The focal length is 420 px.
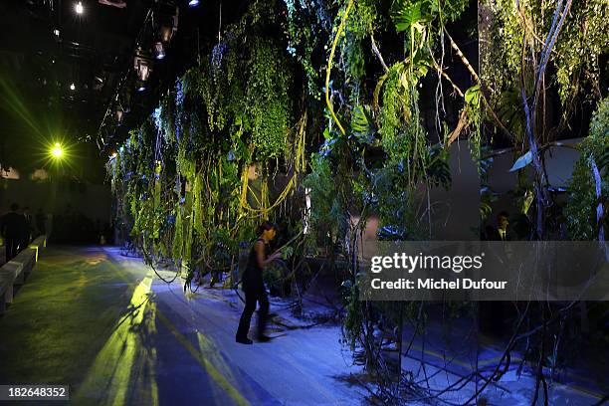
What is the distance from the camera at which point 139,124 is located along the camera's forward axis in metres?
11.1

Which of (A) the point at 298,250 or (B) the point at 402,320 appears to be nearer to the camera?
(B) the point at 402,320

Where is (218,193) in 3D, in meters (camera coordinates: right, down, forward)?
(-1.80, -0.20, 8.72)

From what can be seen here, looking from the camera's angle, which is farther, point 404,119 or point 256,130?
point 256,130

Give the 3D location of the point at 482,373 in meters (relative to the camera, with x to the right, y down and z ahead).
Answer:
(1.90, 1.83, 4.48)

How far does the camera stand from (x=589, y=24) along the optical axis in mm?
3348

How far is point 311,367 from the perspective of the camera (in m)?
4.55

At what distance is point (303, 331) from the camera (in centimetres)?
605

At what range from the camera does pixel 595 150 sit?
114 inches

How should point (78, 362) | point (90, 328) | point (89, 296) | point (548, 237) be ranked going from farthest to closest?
point (89, 296) > point (90, 328) > point (78, 362) > point (548, 237)

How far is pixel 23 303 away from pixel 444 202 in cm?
760

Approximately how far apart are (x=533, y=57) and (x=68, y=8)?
8.71 metres

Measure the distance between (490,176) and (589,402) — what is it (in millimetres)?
2290

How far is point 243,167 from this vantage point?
8320mm

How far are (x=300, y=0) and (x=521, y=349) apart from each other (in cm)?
487

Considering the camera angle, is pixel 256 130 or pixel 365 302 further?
pixel 256 130

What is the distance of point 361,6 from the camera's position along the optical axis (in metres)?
3.71

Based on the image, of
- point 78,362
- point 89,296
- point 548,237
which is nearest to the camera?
point 548,237

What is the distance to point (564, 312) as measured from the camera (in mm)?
2959

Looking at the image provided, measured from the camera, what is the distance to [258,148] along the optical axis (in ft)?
23.7

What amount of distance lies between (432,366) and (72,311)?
5772 mm

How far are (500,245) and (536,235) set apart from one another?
44.9 inches

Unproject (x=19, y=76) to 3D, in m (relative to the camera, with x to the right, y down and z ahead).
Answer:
(-8.01, -3.57, 11.73)
